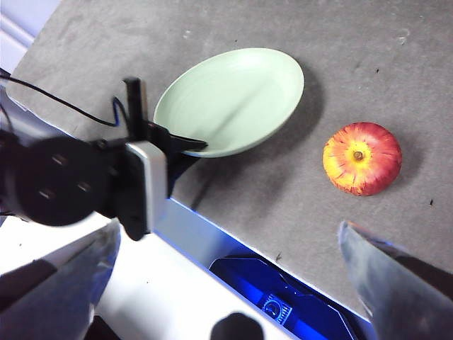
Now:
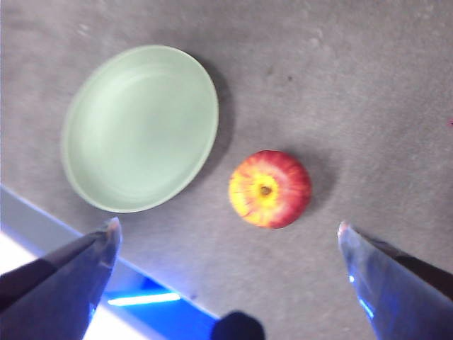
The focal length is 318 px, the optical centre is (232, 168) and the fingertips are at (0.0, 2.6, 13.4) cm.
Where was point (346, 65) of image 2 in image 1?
[434, 59]
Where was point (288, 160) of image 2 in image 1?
[381, 129]
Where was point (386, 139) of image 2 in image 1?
out of view
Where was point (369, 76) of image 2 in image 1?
out of view
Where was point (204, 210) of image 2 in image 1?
[290, 183]
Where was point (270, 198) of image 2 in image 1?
[363, 162]
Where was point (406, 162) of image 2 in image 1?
out of view
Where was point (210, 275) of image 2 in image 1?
[295, 240]
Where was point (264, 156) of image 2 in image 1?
[357, 126]
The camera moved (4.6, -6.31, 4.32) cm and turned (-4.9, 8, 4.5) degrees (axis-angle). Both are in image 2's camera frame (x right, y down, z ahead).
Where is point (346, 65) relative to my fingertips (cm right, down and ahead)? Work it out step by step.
Match in image 1: (434, 59)
Lens distortion: small
With the camera's turn undone = (434, 59) rotated by (4.9, -8, -4.5) degrees = (372, 23)
Disparity in y = 23 − 65 = -42 px
Pixels from centre = 23 − 168 = -145 px
Depth = (focal length × move down − pixels from centre × move ahead) ÷ disparity = (318 × (-6.31) − (-145) × 4.32) ÷ (-42) = (-2006.58 − (-626.4)) ÷ (-42) = -1380.18 ÷ (-42) = 32.9 cm
Right of the camera = (x − centre x) × depth ÷ focal length = (346 − 232) × 32.9 ÷ 318 = 11.8 cm
Down from the camera = (y − centre y) × depth ÷ focal length = (65 − 168) × 32.9 ÷ 318 = -10.7 cm
From the fingertips = (right, down, depth) − fingertips = (11.8, -10.7, 32.9) − (0.0, 2.6, 13.4) = (11.8, -13.3, 19.5) cm
Is that point where the fingertips would close? no
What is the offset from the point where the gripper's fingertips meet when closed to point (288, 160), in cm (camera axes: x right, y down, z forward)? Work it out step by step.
Match in image 1: (381, 129)
Lens distortion: small
With the camera's turn undone = (381, 129) rotated by (4.9, -8, -4.5) degrees = (327, 94)
Disparity in y = 94 − 160 = -66 px
Pixels from centre = 94 − 168 = -74 px
Depth = (focal length × move down − pixels from centre × move ahead) ÷ disparity = (318 × (-6.31) − (-74) × 4.32) ÷ (-66) = (-2006.58 − (-319.68)) ÷ (-66) = -1686.9 ÷ (-66) = 25.6 cm
Right of the camera = (x − centre x) × depth ÷ focal length = (288 − 232) × 25.6 ÷ 318 = 4.5 cm
Down from the camera = (y − centre y) × depth ÷ focal length = (160 − 168) × 25.6 ÷ 318 = -0.6 cm
From the fingertips = (right, down, depth) − fingertips = (4.5, -0.6, 25.6) − (0.0, 2.6, 13.4) = (4.5, -3.2, 12.2) cm
Is that point where the fingertips would close? no
